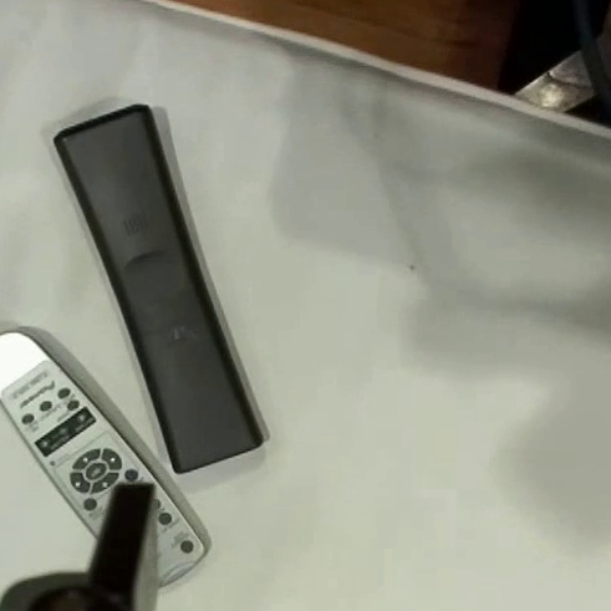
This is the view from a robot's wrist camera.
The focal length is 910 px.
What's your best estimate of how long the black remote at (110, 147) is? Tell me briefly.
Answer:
Probably 18.9 cm.
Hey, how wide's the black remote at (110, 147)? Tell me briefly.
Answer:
4.6 cm wide.
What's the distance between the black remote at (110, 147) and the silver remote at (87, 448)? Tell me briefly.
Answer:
Close to 16.1 cm.
